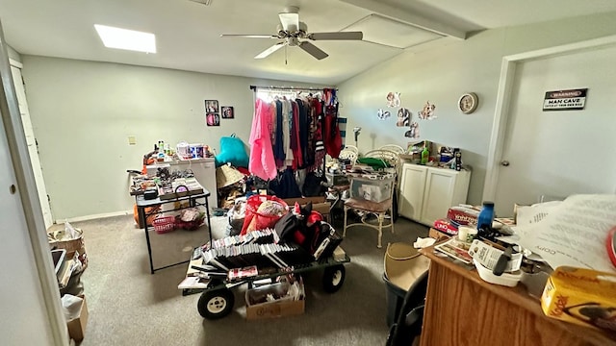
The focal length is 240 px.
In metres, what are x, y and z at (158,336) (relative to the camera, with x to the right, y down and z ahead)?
(-0.98, 1.08, 1.56)

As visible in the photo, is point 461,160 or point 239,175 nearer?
point 461,160

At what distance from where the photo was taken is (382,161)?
10.2 feet

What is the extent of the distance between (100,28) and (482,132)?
423cm

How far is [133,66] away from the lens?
11.2 ft

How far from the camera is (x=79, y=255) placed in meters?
2.15

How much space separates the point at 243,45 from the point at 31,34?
6.73ft

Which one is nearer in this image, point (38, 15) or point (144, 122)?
point (38, 15)

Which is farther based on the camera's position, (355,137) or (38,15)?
(355,137)

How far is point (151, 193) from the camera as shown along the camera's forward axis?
7.04 feet

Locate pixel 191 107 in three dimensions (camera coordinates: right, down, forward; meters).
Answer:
(-1.93, -1.09, 3.92)

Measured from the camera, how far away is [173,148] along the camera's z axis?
3.88m

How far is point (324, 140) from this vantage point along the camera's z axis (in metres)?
2.92

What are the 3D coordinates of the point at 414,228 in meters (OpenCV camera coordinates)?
(1.43, 0.74, 3.19)

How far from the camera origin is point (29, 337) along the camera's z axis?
3.16 feet

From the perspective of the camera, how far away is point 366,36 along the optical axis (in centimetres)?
280

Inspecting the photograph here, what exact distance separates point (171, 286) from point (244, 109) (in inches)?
125

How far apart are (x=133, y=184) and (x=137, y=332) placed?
150 cm

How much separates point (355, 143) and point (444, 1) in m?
2.81

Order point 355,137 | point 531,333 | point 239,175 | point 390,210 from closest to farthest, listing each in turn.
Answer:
point 531,333 < point 390,210 < point 239,175 < point 355,137

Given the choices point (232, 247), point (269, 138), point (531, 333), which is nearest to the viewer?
point (531, 333)

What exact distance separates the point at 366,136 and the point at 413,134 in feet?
3.28

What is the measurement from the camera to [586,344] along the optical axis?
518mm
